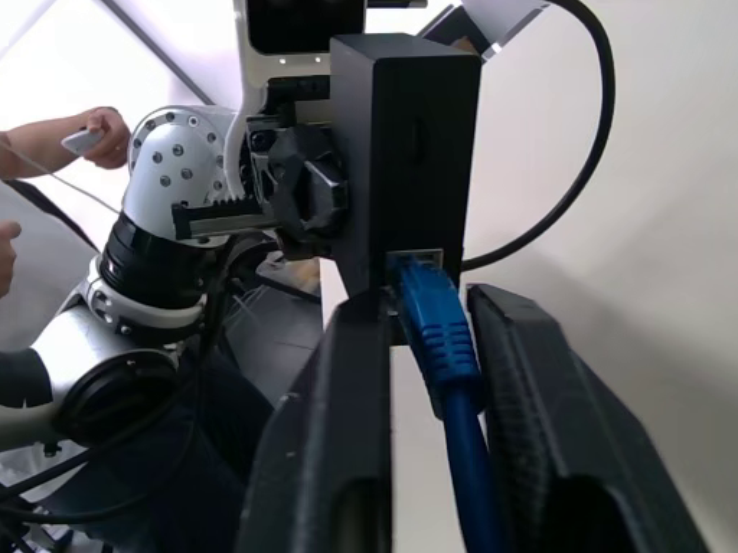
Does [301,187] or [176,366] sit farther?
[176,366]

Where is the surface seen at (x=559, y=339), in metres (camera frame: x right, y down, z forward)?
(0.025, 0.008, 0.076)

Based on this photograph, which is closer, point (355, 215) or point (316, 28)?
point (355, 215)

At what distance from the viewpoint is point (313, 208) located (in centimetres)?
13.0

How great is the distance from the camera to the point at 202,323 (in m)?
0.336

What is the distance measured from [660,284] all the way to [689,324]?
28mm

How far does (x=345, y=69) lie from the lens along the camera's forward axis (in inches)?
4.53

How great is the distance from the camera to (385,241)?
0.371 ft

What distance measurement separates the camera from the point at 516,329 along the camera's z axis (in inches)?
3.03

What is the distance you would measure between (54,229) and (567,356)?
2.890ft

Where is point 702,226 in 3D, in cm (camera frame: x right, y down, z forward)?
(15.1, -2.2, 25.3)

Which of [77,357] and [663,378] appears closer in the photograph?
[663,378]

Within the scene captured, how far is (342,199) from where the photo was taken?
121mm

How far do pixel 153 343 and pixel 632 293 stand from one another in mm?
248

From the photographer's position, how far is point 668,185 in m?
0.286

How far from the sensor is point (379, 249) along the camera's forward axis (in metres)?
0.114

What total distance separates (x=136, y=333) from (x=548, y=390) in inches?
11.23

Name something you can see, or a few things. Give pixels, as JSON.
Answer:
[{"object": "cable", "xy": [438, 342]}]
